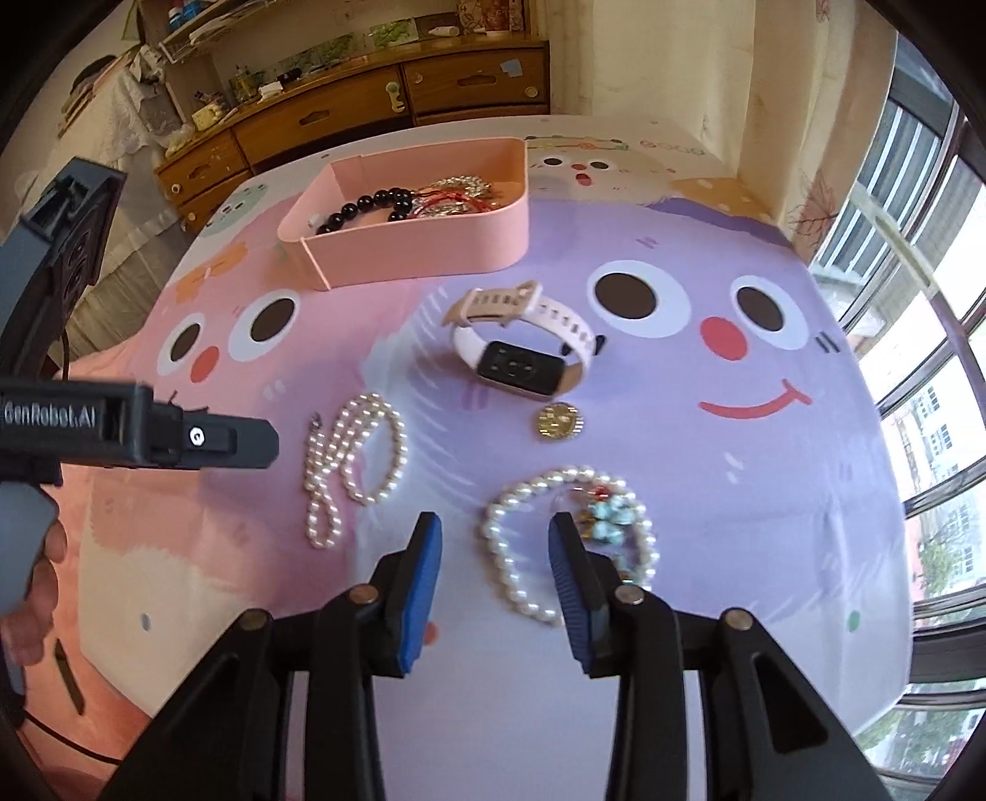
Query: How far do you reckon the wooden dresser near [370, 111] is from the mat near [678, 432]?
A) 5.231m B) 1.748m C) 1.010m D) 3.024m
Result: C
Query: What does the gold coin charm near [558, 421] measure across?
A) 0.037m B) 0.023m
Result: B
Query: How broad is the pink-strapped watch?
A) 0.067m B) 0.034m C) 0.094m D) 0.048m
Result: A
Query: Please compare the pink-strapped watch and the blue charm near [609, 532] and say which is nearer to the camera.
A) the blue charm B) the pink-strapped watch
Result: A
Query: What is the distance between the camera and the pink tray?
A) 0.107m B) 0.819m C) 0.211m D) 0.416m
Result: C
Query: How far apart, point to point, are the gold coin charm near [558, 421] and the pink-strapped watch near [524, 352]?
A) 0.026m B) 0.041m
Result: B
